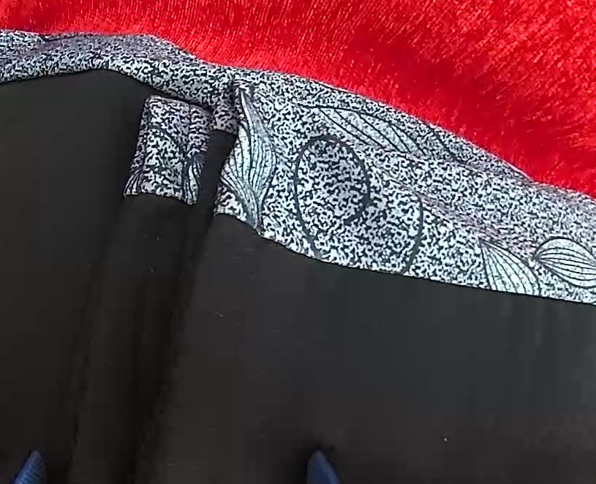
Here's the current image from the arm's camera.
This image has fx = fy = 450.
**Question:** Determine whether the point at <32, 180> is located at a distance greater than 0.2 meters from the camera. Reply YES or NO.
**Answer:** NO.

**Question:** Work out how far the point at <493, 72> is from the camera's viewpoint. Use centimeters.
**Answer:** Approximately 19.5 centimeters.

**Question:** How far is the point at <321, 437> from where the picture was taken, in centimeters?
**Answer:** Somewhere near 11.1 centimeters.

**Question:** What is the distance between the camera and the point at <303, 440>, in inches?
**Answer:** The point at <303, 440> sits about 4.3 inches away.

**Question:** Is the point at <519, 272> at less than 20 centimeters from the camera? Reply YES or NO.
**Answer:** YES.

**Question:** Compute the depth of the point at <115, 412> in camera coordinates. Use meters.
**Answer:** I'd estimate 0.099 meters.

